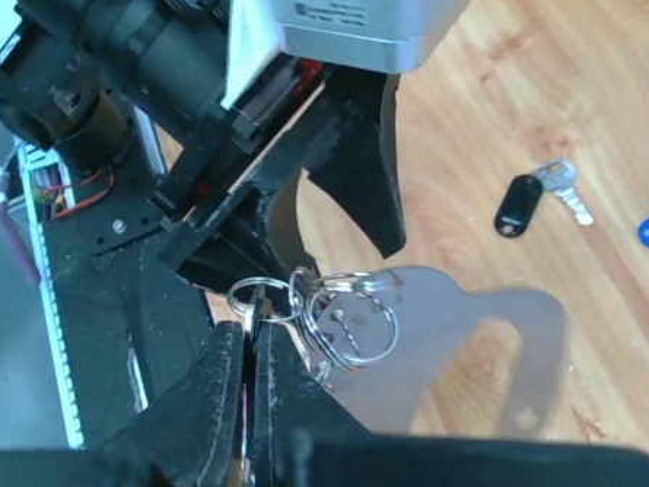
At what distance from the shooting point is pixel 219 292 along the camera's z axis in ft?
0.868

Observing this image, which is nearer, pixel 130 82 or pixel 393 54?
pixel 393 54

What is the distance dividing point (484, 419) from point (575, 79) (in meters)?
0.256

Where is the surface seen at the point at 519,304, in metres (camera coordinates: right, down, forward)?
(0.127, 0.040, 0.429)

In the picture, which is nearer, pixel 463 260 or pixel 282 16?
pixel 282 16

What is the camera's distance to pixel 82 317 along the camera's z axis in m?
0.474

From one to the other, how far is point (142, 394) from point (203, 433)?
39.1cm

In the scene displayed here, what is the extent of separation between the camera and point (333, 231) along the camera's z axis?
18.56 inches

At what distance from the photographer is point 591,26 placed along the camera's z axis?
1.629 feet

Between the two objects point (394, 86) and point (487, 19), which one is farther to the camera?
point (487, 19)

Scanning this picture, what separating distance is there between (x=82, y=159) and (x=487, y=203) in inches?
12.37

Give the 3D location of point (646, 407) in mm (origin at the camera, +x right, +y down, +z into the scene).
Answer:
(191, 99, 395)

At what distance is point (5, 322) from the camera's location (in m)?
0.486

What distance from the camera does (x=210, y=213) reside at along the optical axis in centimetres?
22.2

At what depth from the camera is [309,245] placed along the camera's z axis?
0.470 metres

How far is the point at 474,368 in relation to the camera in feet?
1.375

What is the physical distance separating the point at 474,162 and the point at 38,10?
0.329 meters

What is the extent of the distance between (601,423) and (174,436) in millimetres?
378

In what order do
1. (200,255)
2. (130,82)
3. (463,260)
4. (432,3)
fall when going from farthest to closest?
(463,260), (200,255), (130,82), (432,3)

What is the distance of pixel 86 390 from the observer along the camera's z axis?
1.482 feet

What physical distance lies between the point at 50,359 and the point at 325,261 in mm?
229

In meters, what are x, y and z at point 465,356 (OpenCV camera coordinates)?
(0.091, 0.075, 0.423)

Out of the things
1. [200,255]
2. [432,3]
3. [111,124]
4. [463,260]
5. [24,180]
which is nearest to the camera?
[432,3]
